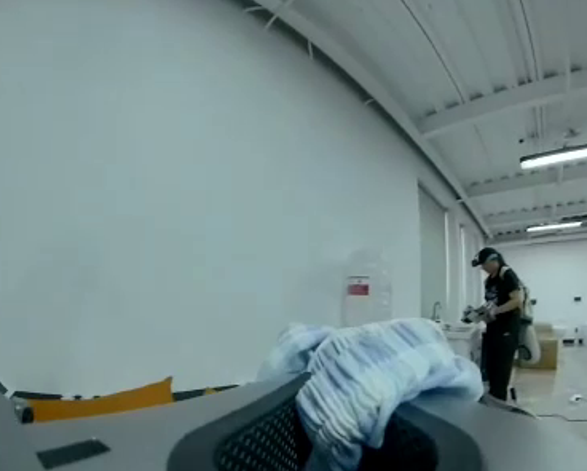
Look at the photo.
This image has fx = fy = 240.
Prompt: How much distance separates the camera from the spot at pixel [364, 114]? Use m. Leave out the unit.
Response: 1.89

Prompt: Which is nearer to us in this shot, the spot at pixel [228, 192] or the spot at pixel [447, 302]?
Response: spot at pixel [228, 192]

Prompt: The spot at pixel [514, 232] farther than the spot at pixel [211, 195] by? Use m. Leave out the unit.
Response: 2.61

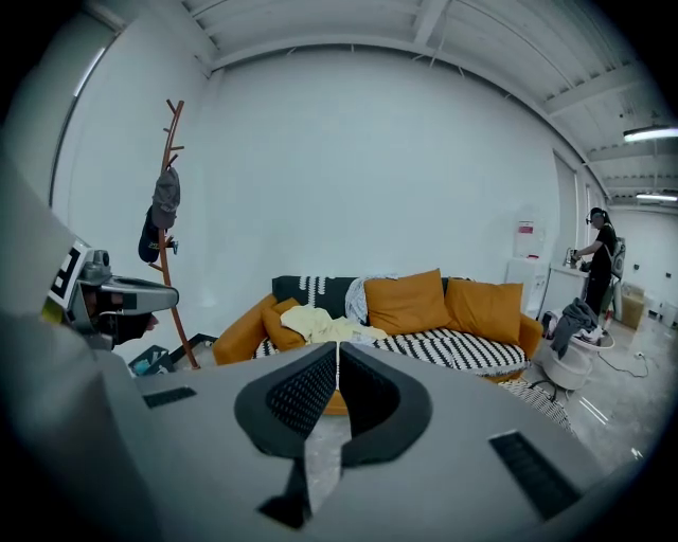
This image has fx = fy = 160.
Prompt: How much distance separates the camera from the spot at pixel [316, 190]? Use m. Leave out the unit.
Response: 1.00

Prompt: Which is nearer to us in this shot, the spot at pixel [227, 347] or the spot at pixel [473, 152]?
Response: spot at pixel [227, 347]

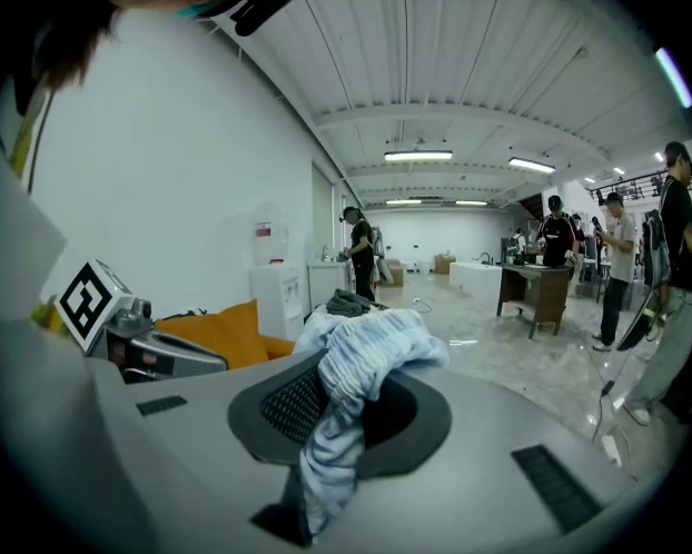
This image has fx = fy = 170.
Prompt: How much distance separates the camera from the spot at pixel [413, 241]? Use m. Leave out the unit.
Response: 4.72

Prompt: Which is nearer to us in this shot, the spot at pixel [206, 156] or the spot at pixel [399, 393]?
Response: spot at pixel [399, 393]

